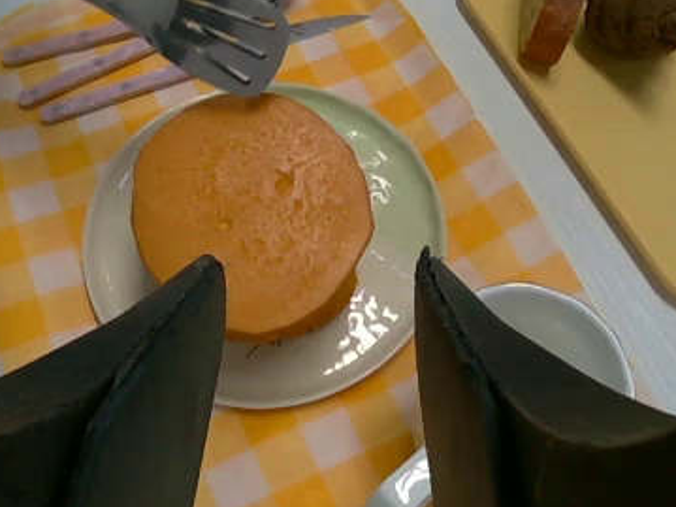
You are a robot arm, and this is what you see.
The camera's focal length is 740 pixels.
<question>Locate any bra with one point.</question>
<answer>Not visible</answer>
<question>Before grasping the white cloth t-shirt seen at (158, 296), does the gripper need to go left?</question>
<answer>Not found</answer>
<question>From the tips of the fingers, how far is it to the bread seen at (253, 210) in m? No need to be exact. Just the number.</question>
<answer>0.19</answer>
